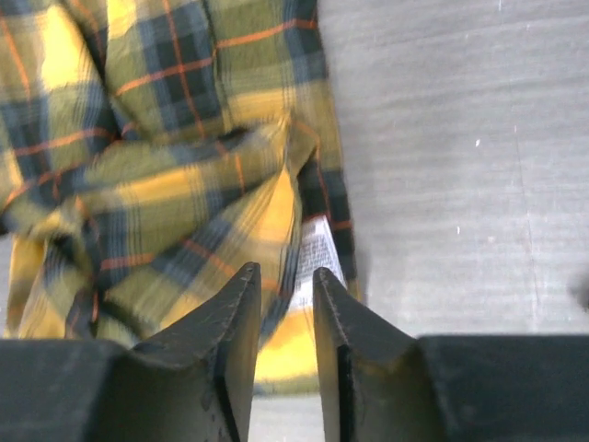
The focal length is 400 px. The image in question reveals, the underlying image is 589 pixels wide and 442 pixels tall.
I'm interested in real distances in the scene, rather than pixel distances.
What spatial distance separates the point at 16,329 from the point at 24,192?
0.10 m

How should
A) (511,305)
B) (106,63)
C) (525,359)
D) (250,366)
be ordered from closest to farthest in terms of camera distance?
1. (525,359)
2. (250,366)
3. (511,305)
4. (106,63)

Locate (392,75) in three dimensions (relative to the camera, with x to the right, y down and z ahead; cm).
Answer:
(6.4, -9.5, 25.9)

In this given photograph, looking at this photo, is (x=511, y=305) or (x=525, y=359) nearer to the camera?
(x=525, y=359)

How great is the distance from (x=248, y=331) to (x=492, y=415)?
8.9 centimetres

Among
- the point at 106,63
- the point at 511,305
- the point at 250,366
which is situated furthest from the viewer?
the point at 106,63

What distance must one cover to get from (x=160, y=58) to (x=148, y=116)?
4.0 cm

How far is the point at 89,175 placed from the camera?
26.2 cm

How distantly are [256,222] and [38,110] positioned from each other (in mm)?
211

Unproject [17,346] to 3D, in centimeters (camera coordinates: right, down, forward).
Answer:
(-2.4, 1.1, 3.4)

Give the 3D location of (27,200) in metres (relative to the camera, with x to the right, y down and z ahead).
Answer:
(-0.195, -0.015, 0.288)

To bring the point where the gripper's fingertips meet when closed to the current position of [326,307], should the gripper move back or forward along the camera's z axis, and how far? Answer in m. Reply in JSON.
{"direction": "back", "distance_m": 0.048}

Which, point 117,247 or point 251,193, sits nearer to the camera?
point 251,193

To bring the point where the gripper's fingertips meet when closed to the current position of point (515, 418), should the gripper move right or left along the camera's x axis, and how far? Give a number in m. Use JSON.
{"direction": "right", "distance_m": 0.021}

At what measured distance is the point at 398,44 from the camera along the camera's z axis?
0.836ft

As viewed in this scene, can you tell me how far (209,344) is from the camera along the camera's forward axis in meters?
0.07

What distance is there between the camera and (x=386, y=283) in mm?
286

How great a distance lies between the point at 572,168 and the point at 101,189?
0.982 feet

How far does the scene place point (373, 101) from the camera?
0.27 metres

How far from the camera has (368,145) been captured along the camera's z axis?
271 millimetres

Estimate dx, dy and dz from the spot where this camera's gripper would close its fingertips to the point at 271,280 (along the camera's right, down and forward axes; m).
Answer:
(-0.010, 0.014, 0.079)

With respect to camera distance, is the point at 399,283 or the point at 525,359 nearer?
the point at 525,359

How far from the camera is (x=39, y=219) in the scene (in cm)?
28.6

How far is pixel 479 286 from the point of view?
0.27 m

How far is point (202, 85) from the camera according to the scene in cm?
27.1

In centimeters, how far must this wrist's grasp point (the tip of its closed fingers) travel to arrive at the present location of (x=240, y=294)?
4.0

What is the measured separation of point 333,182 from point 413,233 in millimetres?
66
